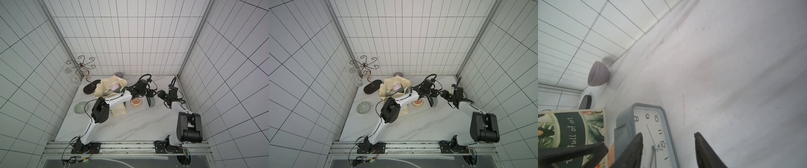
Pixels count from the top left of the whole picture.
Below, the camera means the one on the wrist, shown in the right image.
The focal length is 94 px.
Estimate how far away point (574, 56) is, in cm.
45.1
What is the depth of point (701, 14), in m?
0.235
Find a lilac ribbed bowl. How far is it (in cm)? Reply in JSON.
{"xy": [598, 74], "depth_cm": 40.6}
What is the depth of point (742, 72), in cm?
15.9
